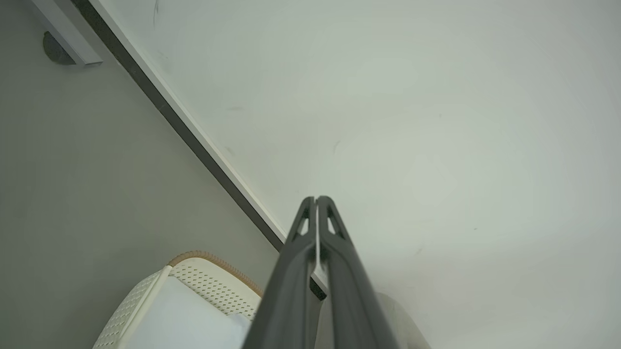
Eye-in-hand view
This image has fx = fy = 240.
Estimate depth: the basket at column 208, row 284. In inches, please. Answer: Around 19 in.
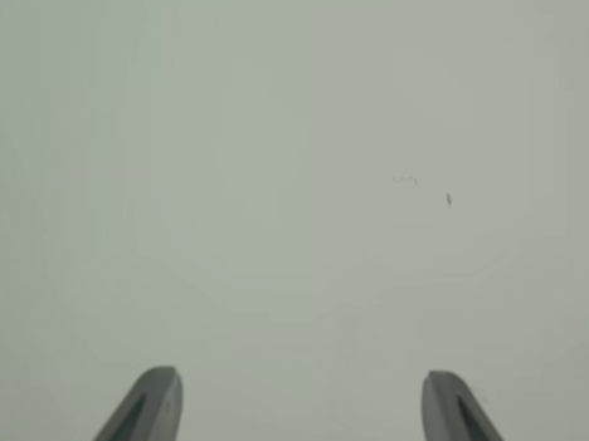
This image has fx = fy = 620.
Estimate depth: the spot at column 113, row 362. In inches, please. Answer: Around 21 in.
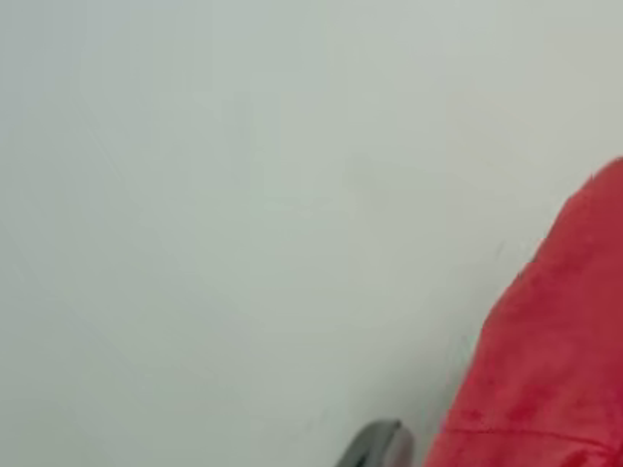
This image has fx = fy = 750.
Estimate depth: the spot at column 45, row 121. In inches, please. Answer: Around 21 in.
